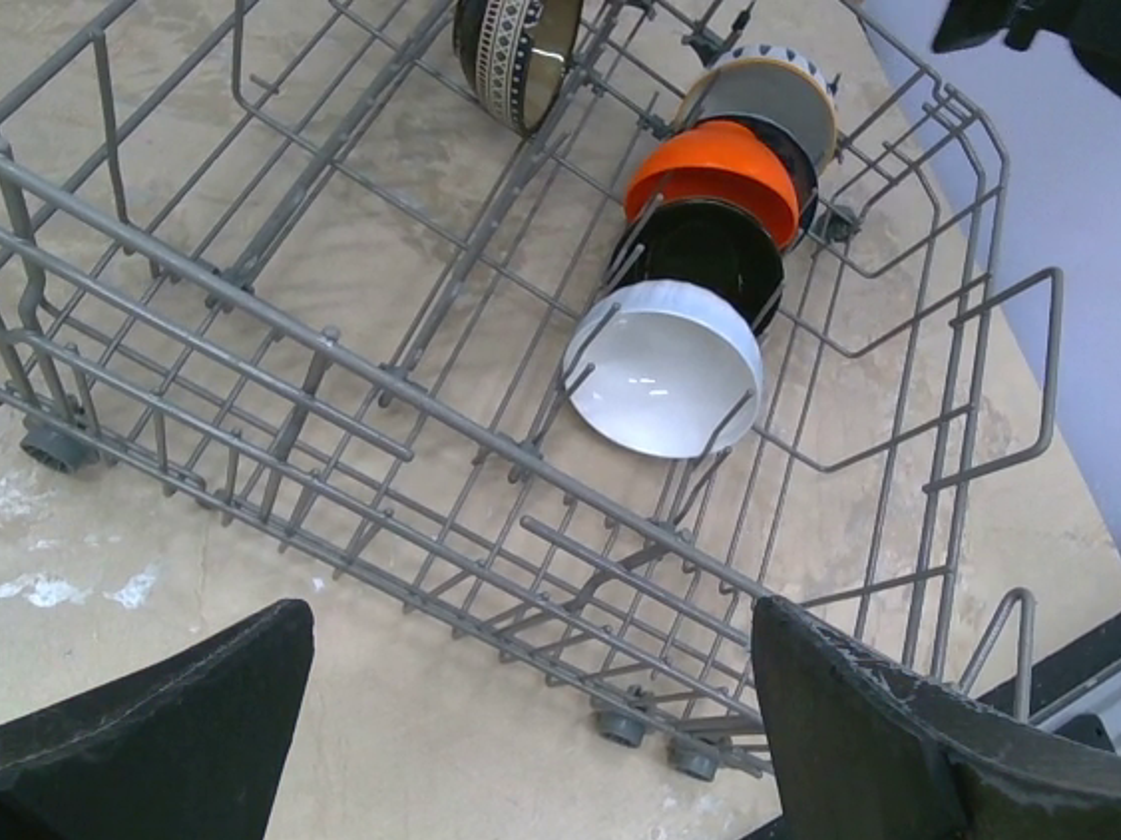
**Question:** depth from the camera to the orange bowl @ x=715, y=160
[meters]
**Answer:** 0.460 meters

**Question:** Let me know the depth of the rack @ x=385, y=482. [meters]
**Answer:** 0.443 meters

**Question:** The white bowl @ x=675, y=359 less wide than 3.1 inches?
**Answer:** no

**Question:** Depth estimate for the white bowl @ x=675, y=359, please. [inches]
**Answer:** 18.2 inches

